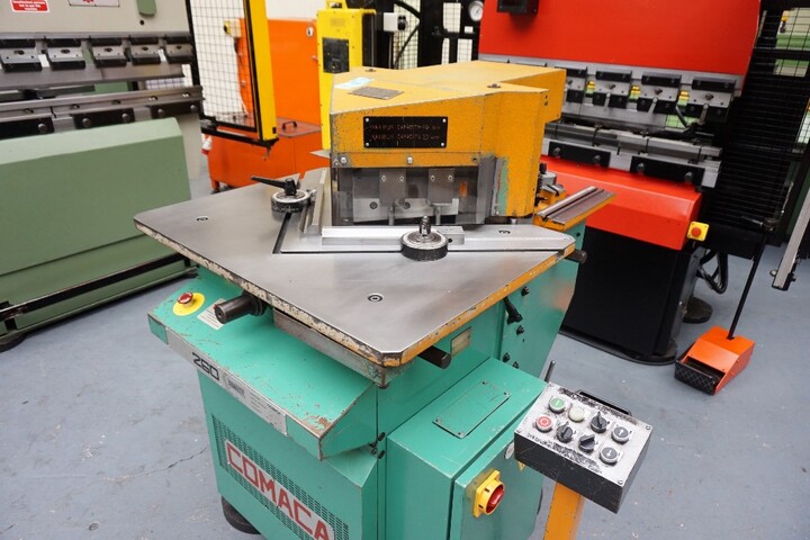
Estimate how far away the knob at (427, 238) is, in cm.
112.8
